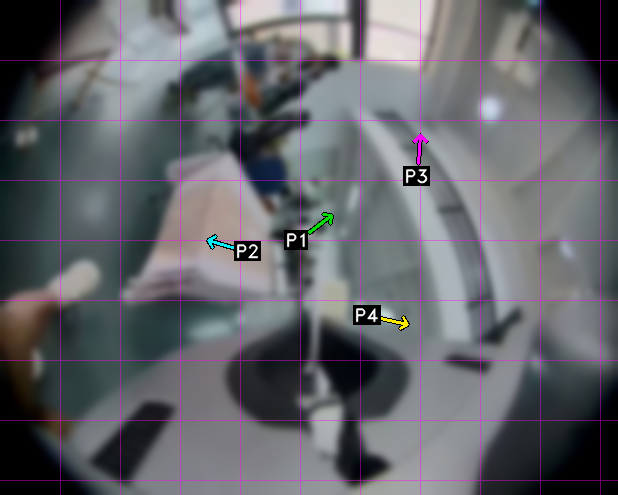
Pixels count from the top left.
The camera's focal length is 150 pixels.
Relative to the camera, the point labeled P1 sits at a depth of 537 cm.
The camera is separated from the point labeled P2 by 41 cm.
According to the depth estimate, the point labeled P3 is 245 cm from the camera.
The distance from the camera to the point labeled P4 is 231 cm.
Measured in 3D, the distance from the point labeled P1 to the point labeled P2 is 521 cm.
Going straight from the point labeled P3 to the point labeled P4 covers 420 cm.
